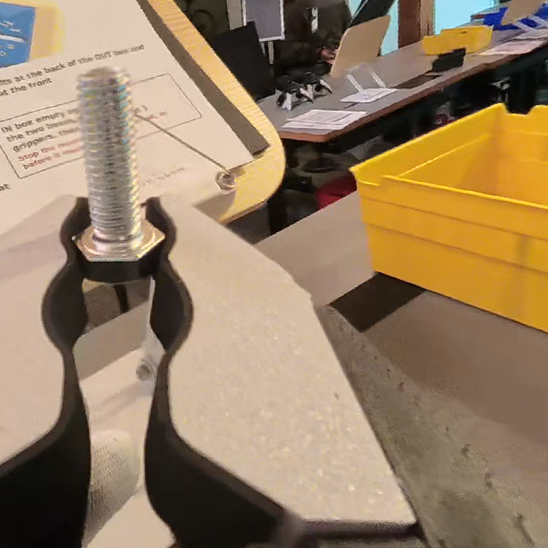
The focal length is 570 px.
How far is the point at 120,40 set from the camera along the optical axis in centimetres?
35.2

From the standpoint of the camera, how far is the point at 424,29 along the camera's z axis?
15.027ft

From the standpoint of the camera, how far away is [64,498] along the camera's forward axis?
0.074 metres

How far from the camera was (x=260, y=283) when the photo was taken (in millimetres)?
102

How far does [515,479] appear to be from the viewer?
14.34 inches

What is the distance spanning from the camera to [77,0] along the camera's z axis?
1.140 feet

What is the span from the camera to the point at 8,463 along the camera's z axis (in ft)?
0.206

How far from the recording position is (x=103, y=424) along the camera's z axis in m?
0.395
